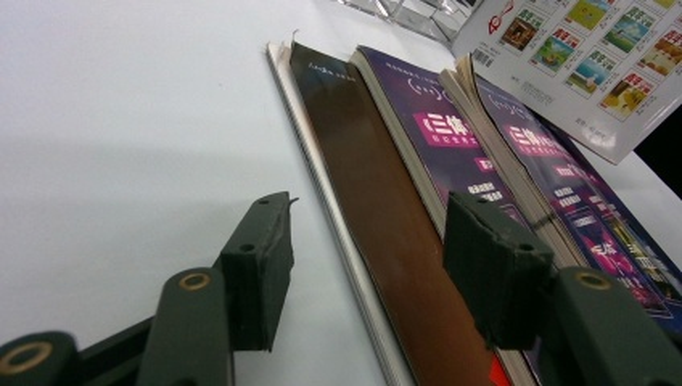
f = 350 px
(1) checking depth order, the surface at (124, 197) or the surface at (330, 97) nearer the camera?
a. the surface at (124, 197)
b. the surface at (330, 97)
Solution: a
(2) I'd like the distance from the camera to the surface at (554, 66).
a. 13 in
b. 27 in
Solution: a
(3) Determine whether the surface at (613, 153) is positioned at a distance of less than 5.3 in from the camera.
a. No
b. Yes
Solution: a
